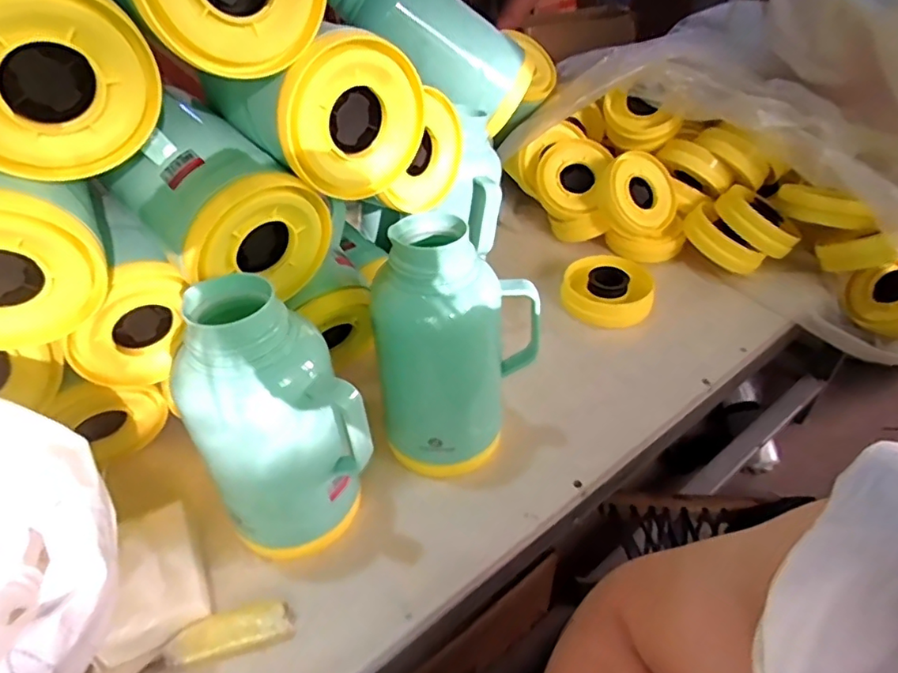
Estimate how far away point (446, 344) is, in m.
0.514
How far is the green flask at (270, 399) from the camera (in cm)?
49.8
